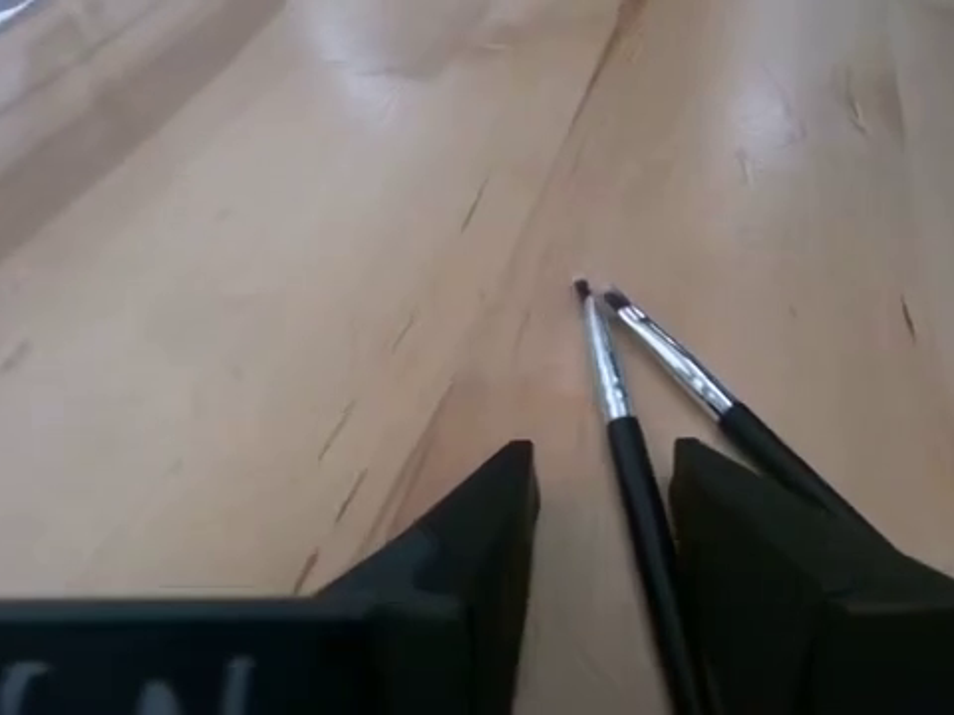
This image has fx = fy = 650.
Which way in the onboard image, up or down, gets the tool pointing at the silver ferrule at <613, 396>?
Answer:
For the fingers to point right at the silver ferrule at <613, 396>, the wrist-cam view says move up.
How far does the dark pencil-like stick at <635, 477> sit to either side of the jaws?
Answer:
For the fingers to line up with the dark pencil-like stick at <635, 477>, the hand should shift 0.002m right.
